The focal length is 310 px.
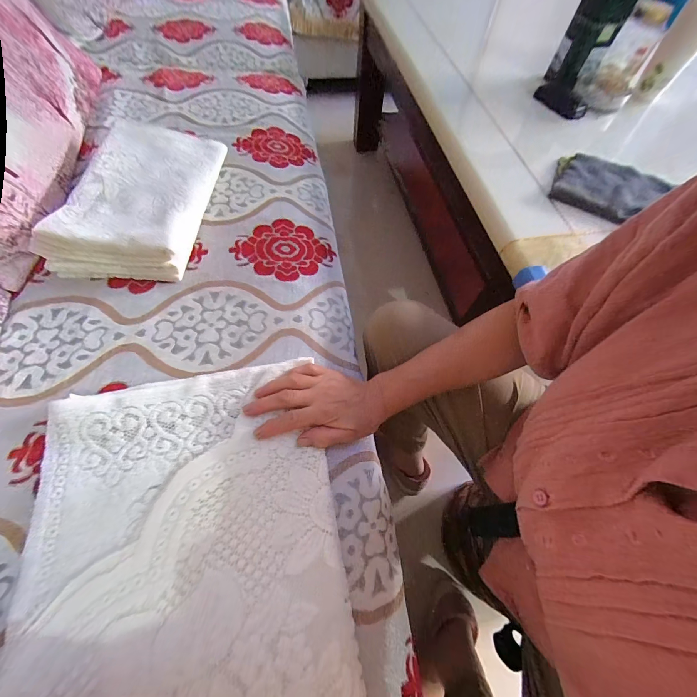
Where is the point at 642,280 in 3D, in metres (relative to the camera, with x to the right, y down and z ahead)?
(0.202, -0.047, 0.211)

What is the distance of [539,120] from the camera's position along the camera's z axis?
0.65 metres

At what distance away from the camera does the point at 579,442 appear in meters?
0.23

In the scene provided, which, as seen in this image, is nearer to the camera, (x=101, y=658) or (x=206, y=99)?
(x=101, y=658)

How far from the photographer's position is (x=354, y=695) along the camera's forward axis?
27.2 cm

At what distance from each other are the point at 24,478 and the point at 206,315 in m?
0.27

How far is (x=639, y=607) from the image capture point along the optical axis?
0.18m

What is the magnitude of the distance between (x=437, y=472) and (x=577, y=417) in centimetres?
55.9

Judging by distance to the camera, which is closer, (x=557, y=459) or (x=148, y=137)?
(x=557, y=459)

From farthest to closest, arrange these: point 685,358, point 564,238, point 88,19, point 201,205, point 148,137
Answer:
point 88,19
point 148,137
point 201,205
point 564,238
point 685,358

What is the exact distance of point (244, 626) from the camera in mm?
286

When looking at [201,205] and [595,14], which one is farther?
[595,14]

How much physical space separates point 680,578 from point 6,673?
50.5cm

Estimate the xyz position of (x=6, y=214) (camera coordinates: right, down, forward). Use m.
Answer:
(-0.494, -0.193, 0.444)

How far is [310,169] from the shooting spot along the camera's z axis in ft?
2.18

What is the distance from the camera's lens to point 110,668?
0.27 meters

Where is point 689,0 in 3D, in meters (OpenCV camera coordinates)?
(0.641, -0.653, 0.578)

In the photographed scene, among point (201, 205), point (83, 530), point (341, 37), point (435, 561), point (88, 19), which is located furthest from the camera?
point (341, 37)

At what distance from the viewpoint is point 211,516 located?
32.5 centimetres

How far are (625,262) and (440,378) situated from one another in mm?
214

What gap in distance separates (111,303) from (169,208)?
167 mm

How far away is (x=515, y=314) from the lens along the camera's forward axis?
351 mm

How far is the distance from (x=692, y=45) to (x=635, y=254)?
82.1 cm
